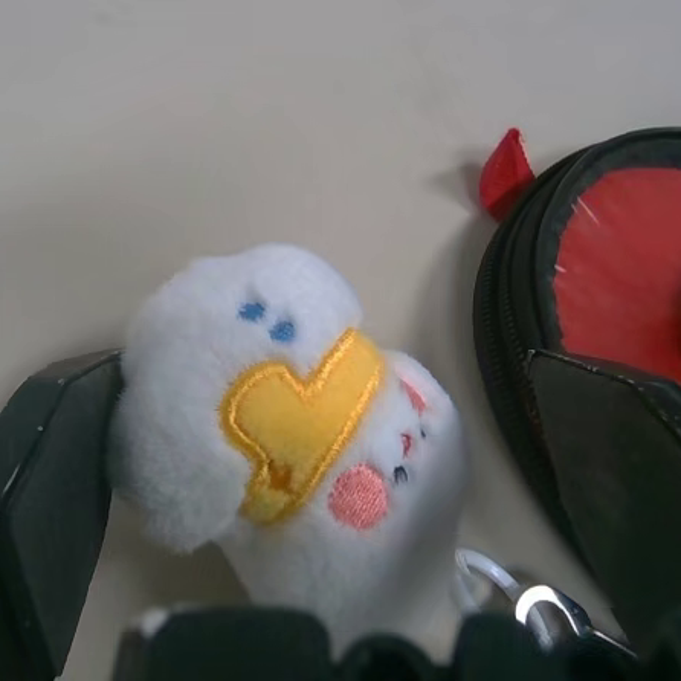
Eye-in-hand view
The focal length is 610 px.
**Can you tell whether the small white plush toy is broader than 1 in?
A) No
B) Yes**
B

**What is the true length of the small white plush toy, not its size in pixels?
A) 4.9 in
B) 1.4 in
C) 0.8 in
D) 2.6 in**
D

**If I'm looking through this camera, how far away is the small white plush toy?
A) 3.6 in
B) 7.7 in**
A

